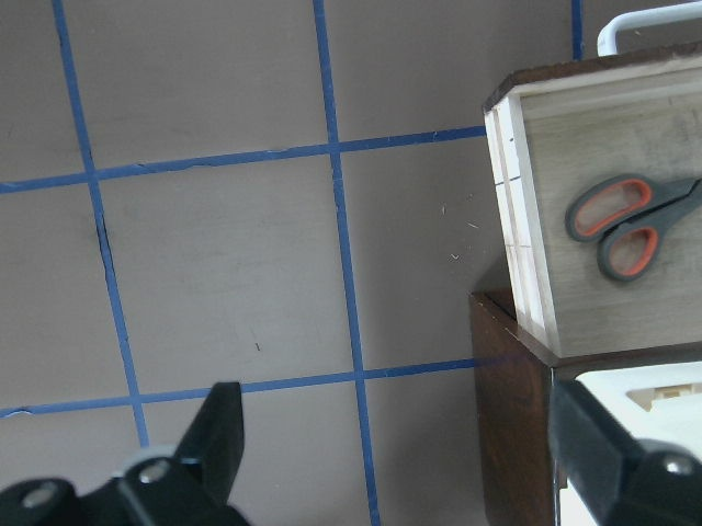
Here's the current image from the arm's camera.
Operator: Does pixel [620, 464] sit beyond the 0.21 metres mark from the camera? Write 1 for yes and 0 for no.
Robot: 0
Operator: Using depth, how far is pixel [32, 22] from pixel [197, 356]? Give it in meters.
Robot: approx. 0.349 metres
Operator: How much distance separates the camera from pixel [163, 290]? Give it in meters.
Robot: approx. 0.513 metres
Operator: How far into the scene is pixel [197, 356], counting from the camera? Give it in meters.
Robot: approx. 0.526 metres
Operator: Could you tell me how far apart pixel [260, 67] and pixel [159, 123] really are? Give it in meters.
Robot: approx. 0.109 metres
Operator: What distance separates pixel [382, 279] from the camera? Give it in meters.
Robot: approx. 0.514 metres
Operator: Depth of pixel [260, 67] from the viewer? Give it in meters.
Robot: approx. 0.476 metres
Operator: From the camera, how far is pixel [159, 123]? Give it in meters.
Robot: approx. 0.484 metres
